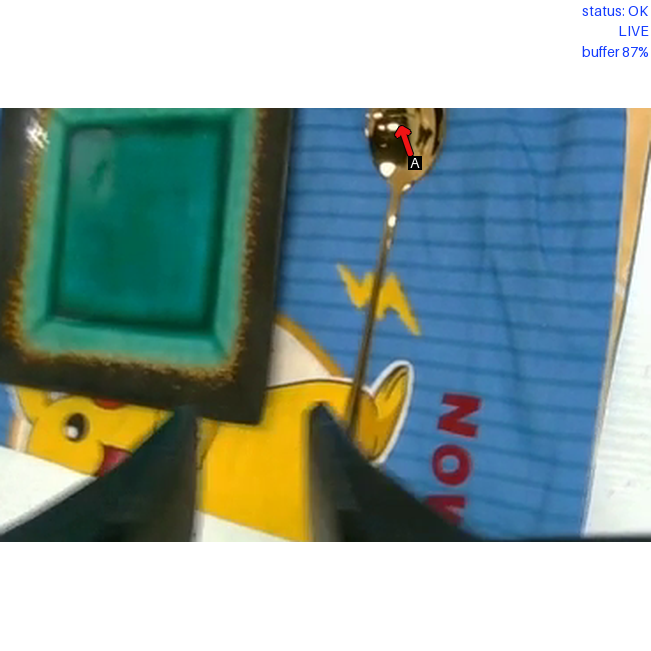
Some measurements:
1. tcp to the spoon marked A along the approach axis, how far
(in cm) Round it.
20 cm
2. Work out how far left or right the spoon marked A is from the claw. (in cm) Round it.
7 cm right
